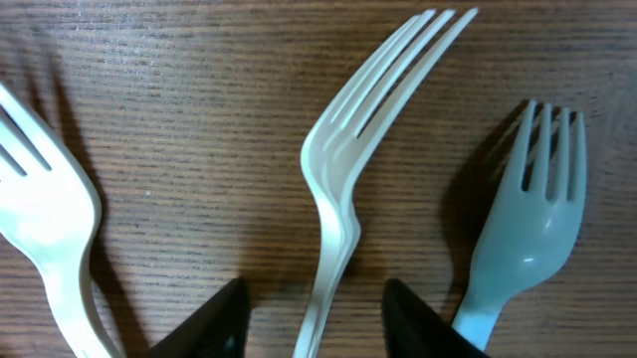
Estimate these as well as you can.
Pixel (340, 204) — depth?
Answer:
Depth: 8.6 cm.
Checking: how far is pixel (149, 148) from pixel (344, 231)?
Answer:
They're about 5.8 cm apart.
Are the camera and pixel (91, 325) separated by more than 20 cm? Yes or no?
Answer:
No.
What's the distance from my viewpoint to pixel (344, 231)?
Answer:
Depth: 9.0 cm.
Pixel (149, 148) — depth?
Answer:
It's 8.7 cm away.
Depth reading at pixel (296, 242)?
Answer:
It's about 9.6 cm away.
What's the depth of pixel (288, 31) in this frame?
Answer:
Roughly 8.0 cm.
